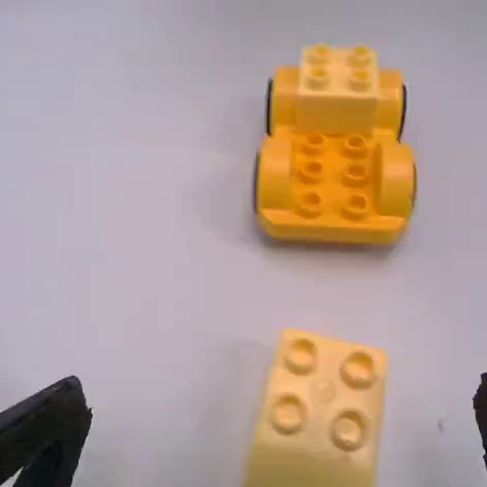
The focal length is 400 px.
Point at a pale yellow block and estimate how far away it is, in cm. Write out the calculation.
Location: (316, 454)
Edge pixels: (260, 410), (380, 428)
Size in pixels = sqrt((380 - 260)^2 + (428 - 410)^2) = 121 px
Real size ≈ 3.0 cm
Distance = focal length * real size / size in pixels = 400 * 3.0 / 121 = 9.9 cm
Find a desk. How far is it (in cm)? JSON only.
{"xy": [119, 249], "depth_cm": 16.3}
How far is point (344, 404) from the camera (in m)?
0.102
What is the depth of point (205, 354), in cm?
13.8
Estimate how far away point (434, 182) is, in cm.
18.2
